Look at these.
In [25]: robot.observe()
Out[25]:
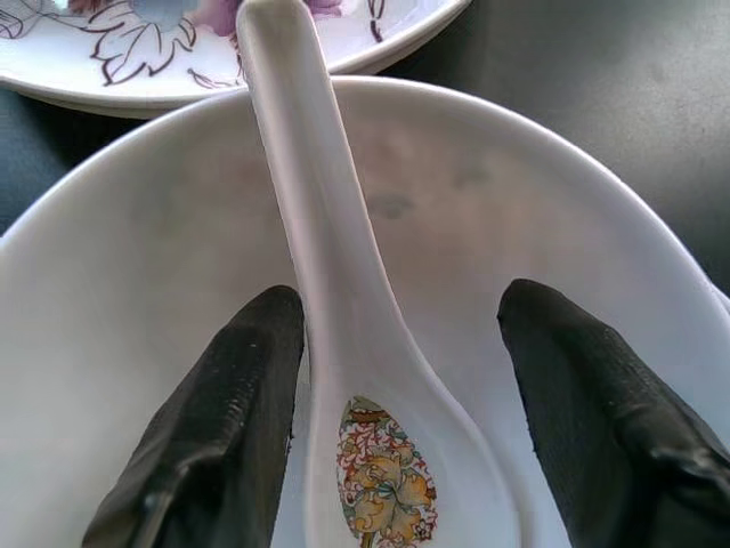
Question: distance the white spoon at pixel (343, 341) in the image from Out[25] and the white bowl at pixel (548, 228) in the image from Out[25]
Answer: 5.4 cm

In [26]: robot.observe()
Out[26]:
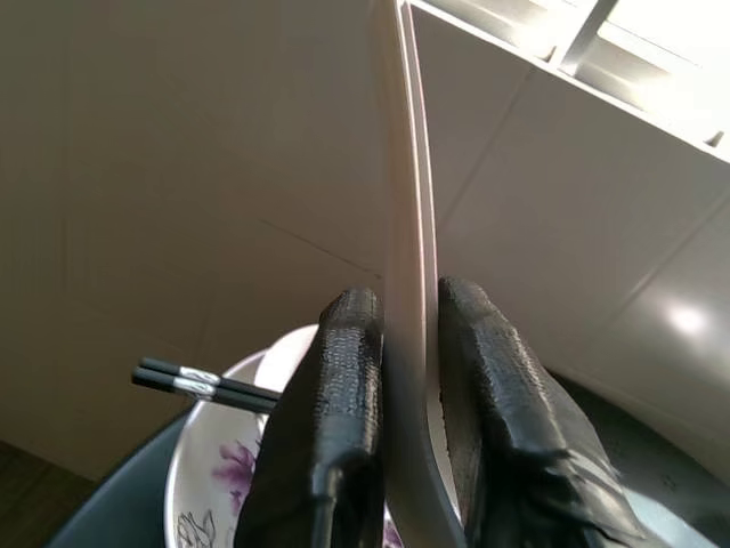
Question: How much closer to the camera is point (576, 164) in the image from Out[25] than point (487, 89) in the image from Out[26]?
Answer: 28.2 cm

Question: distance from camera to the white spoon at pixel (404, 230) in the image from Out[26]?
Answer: 8.8 cm

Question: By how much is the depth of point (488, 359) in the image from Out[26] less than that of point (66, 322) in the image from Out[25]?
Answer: 3.2 cm

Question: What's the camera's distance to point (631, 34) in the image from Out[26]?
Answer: 41.8 cm

